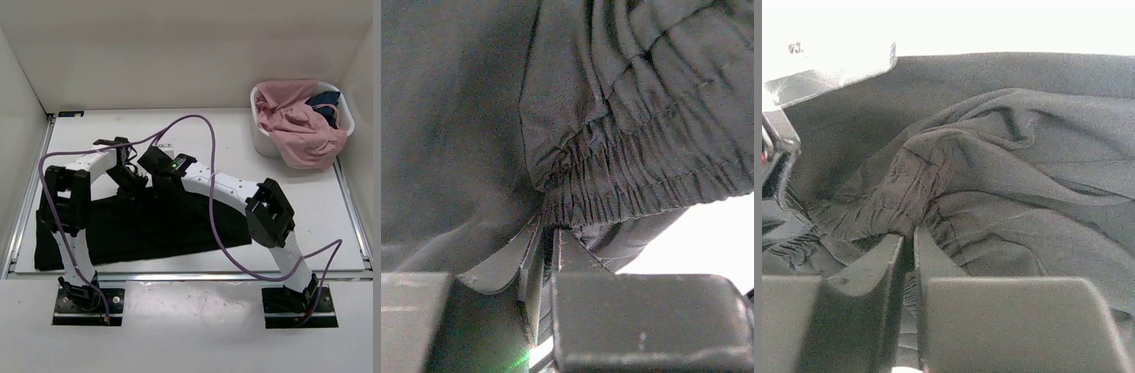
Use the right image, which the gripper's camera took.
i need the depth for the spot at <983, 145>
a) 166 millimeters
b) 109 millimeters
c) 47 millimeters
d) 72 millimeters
a
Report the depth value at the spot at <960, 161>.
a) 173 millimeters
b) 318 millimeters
a
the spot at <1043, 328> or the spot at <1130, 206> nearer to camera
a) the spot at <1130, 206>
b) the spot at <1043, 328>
b
